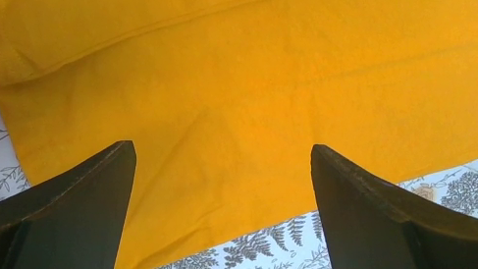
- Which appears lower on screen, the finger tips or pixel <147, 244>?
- Pixel <147, 244>.
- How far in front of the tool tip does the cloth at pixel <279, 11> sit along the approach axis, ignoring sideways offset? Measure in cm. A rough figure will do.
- About 12 cm.
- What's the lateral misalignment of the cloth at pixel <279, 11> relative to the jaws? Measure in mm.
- 35 mm to the right.
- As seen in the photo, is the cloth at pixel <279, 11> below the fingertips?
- No.
